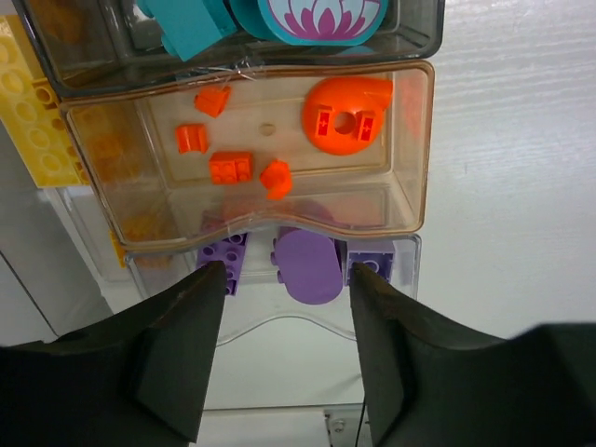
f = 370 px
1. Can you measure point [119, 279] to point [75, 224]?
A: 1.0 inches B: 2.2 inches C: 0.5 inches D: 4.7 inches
B
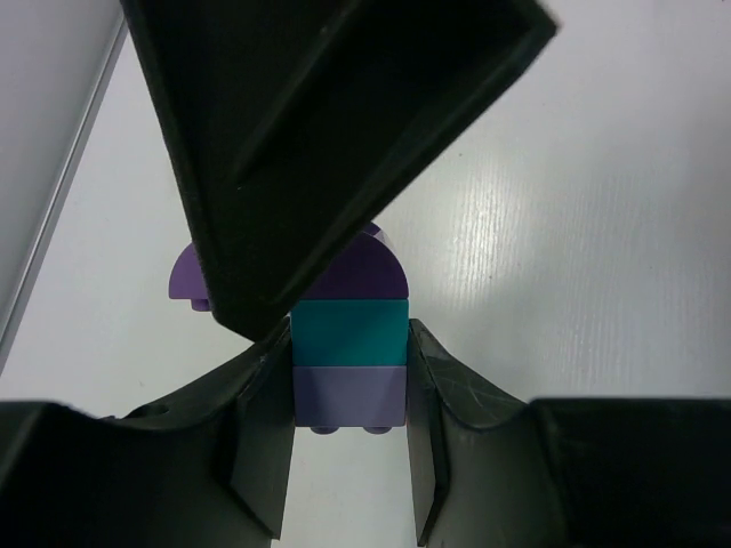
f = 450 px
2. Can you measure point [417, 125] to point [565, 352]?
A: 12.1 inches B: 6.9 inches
A
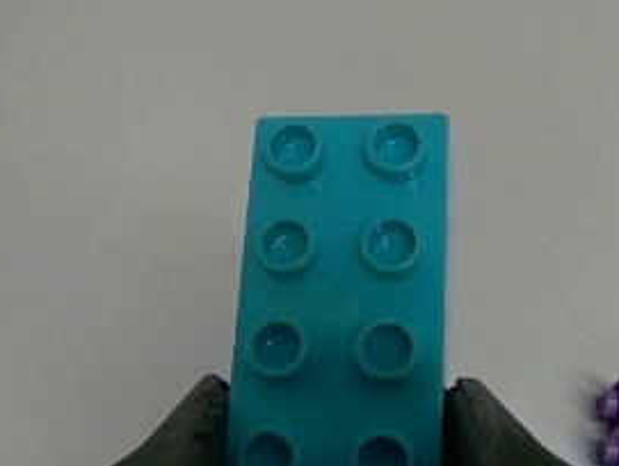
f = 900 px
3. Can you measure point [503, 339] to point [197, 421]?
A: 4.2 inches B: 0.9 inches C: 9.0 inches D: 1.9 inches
C
